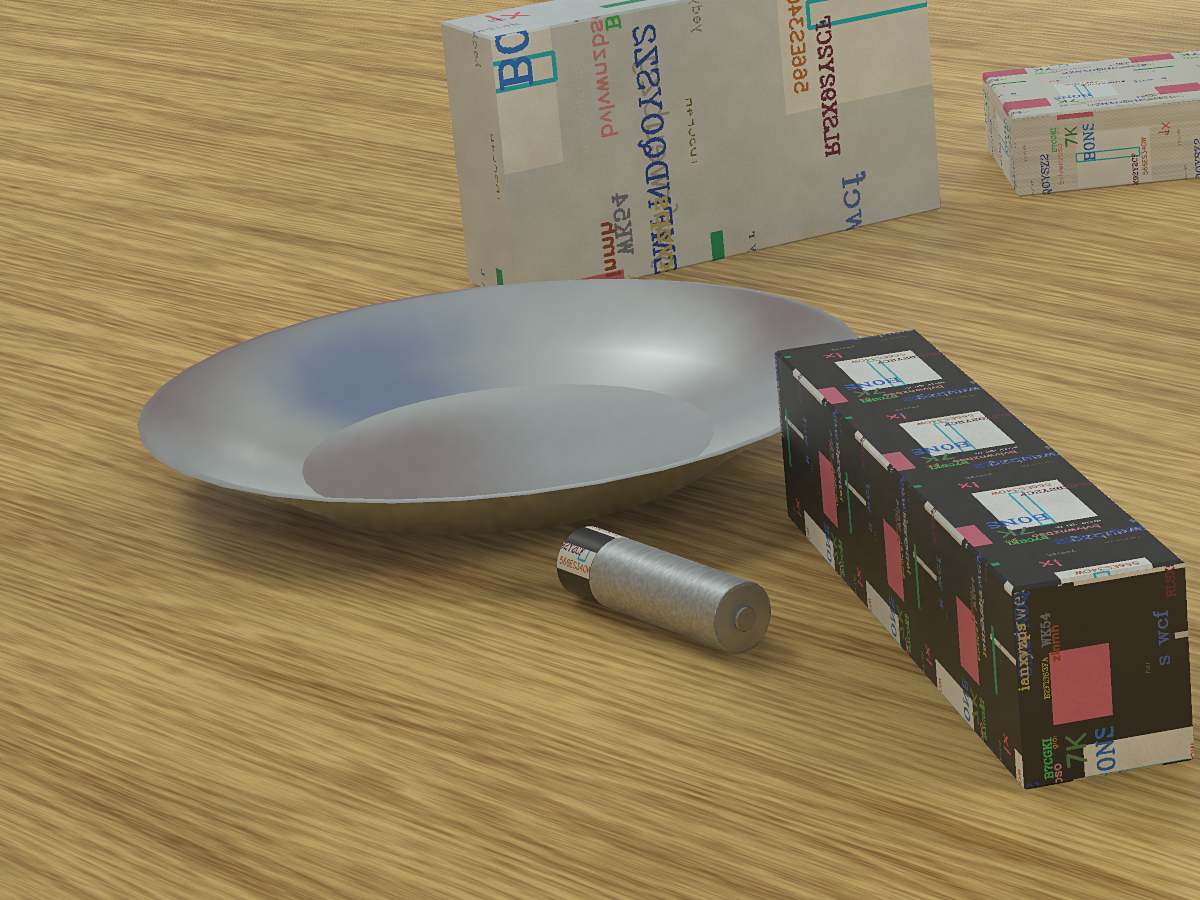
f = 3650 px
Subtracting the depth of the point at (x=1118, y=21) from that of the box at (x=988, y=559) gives -29.3 in.
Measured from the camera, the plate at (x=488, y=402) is 43.4 in away.
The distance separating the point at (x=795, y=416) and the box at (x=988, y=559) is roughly 6.4 in.
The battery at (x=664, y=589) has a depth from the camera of 35.6 in.
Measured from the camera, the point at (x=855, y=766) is 32.4 in away.
